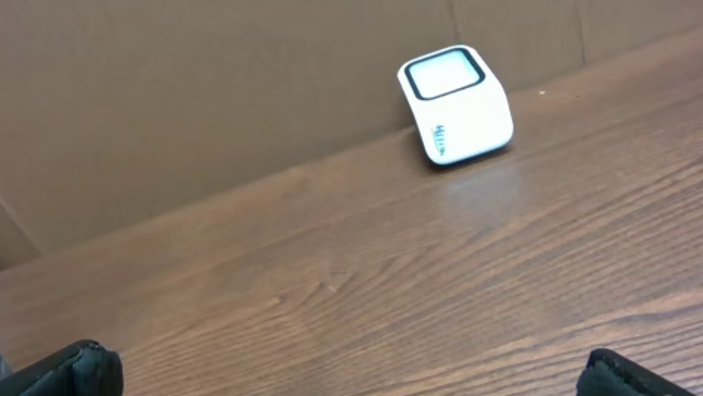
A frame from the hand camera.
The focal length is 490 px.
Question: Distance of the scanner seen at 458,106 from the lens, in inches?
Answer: It's about 18.7 inches away.

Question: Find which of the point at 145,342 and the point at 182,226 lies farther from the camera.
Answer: the point at 182,226

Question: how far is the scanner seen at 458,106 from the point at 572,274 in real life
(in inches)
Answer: Roughly 8.2 inches in a straight line.

